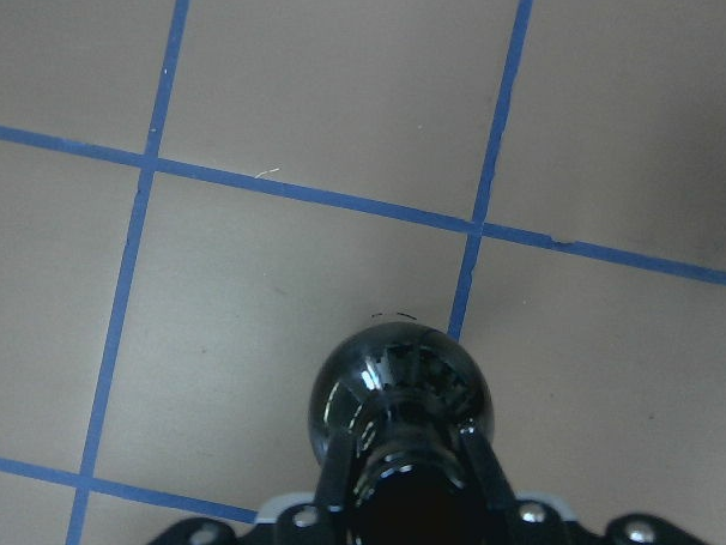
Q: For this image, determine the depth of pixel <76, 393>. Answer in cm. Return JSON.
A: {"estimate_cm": 40.7}
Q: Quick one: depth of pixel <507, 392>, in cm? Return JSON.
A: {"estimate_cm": 40.2}
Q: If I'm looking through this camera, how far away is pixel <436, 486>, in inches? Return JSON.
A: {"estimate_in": 4.9}
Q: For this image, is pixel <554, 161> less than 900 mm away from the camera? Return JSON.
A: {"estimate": true}
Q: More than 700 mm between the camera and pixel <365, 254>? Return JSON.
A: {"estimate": false}
